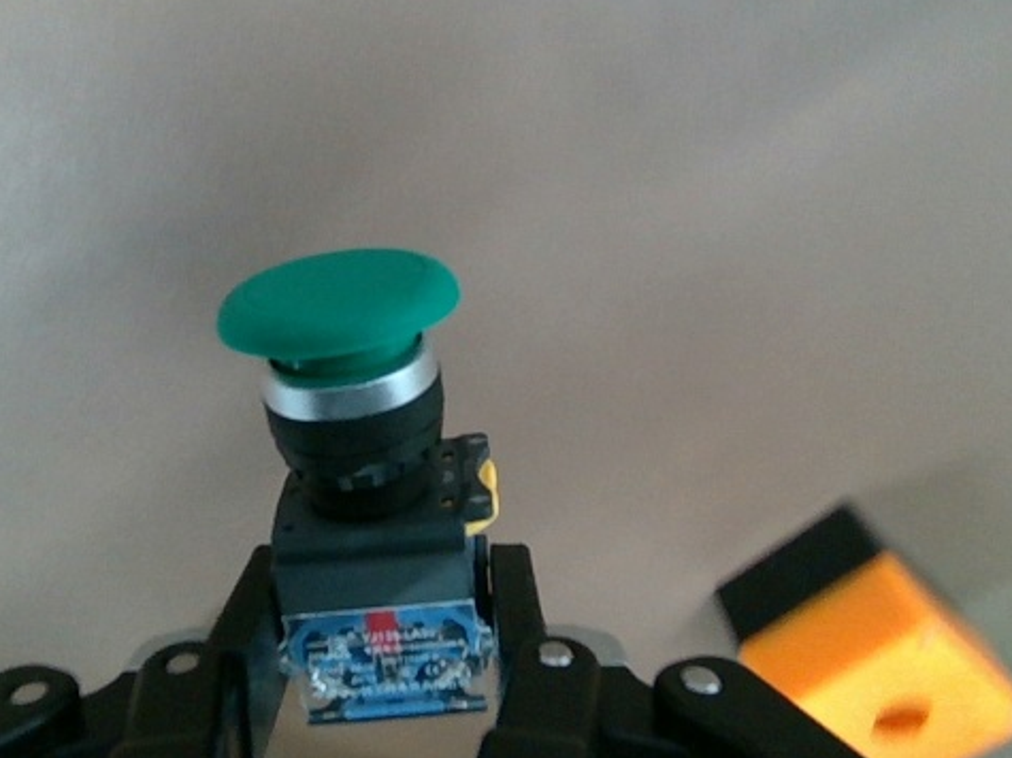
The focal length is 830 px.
The span of the button from edge to edge is 3.6 centimetres.
As far as I can tell, the button is 12.4 centimetres from the camera.
